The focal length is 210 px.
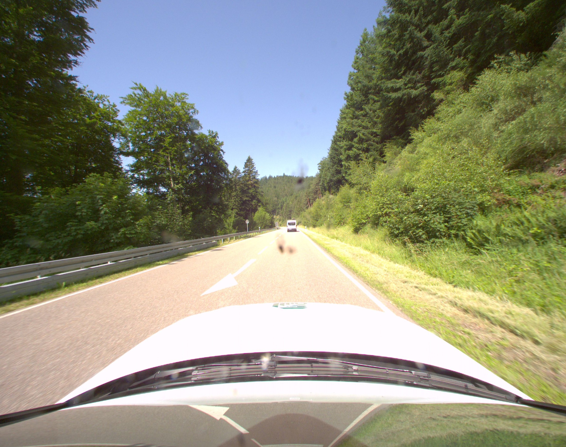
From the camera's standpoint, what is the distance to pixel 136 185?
35291 mm

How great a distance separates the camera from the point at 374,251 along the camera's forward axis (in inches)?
428

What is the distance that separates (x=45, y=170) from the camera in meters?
12.3

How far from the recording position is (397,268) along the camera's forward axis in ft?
23.0

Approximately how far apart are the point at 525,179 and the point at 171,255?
587 inches

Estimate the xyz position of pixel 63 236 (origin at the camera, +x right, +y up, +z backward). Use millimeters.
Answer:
(-8503, -537, -8057)

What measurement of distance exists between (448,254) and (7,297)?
37.9 ft

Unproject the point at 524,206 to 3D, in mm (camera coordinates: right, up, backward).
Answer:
(7470, 497, -6659)

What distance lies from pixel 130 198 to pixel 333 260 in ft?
36.3

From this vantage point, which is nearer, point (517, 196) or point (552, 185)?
point (552, 185)

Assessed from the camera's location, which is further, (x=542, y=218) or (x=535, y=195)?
(x=535, y=195)

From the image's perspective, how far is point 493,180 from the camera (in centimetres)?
775

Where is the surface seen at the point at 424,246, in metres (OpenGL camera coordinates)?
(5.21, -0.89, -8.02)

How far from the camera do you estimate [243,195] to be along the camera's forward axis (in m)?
76.2

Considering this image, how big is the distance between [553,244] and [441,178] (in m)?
5.47

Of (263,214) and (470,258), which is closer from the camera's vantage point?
(470,258)

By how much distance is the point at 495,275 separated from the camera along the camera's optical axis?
5.29 m

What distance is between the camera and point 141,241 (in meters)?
10.8

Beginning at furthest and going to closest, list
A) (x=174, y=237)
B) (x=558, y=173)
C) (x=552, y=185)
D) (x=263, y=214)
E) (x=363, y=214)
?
(x=263, y=214) → (x=363, y=214) → (x=174, y=237) → (x=558, y=173) → (x=552, y=185)

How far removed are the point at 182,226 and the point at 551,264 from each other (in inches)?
731

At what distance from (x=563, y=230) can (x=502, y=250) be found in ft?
3.85

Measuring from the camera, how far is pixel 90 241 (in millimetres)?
9423

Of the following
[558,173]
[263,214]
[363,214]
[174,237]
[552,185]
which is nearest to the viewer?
[552,185]
